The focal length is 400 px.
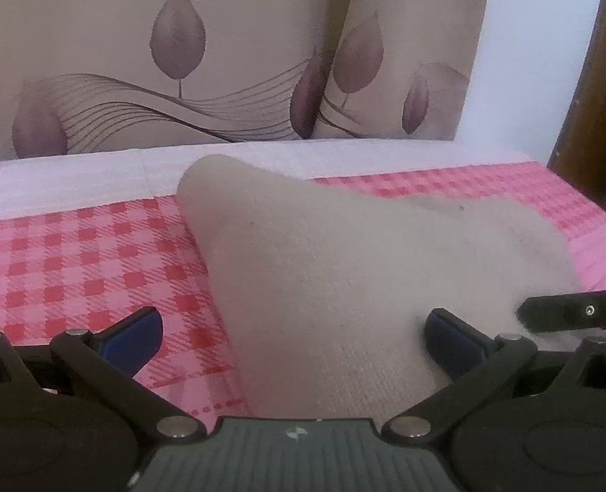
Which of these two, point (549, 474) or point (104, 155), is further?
point (104, 155)

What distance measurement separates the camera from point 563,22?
1.745 ft

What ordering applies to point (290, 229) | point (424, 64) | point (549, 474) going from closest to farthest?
point (549, 474), point (290, 229), point (424, 64)

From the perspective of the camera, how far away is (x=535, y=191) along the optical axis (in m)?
0.442

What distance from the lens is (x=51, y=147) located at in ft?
1.014

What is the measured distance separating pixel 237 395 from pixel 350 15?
13.26 inches

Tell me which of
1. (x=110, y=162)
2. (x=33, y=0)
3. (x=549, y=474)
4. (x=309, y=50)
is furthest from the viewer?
(x=309, y=50)

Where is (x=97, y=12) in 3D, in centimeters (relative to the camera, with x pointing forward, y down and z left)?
(25.9, -19.1, 17.2)

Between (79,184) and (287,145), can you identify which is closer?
(79,184)

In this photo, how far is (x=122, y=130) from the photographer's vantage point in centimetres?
33.9

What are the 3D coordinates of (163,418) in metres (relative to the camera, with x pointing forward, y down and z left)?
(0.065, 0.032, 0.025)

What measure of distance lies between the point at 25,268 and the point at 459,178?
41.9cm

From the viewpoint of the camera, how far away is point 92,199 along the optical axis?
274 millimetres

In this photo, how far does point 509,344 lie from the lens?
9.0 centimetres

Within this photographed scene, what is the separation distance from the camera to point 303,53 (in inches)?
14.75

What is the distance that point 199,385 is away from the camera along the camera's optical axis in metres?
0.178

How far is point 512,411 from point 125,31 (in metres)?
0.361

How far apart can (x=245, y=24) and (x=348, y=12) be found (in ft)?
0.329

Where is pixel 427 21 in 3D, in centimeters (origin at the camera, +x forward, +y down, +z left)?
(40.2, -26.3, -14.9)

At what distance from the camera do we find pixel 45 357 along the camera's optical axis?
0.264 ft

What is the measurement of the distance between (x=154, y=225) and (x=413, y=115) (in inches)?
14.77

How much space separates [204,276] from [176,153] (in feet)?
0.553

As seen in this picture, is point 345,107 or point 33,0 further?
point 345,107
